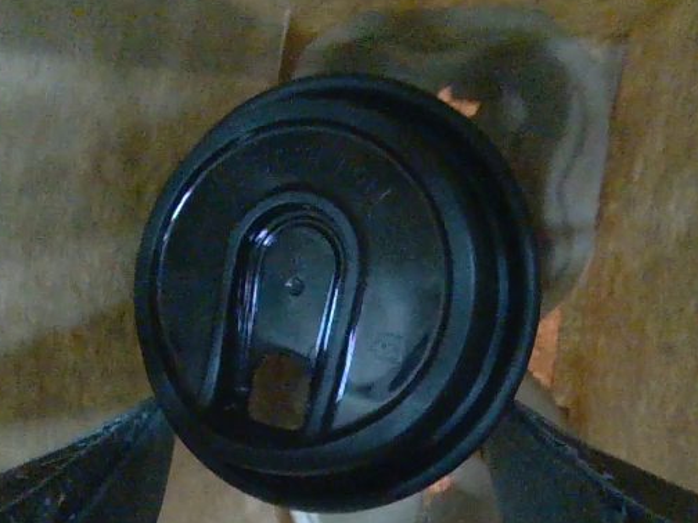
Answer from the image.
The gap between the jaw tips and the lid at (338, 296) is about 4.3 centimetres.
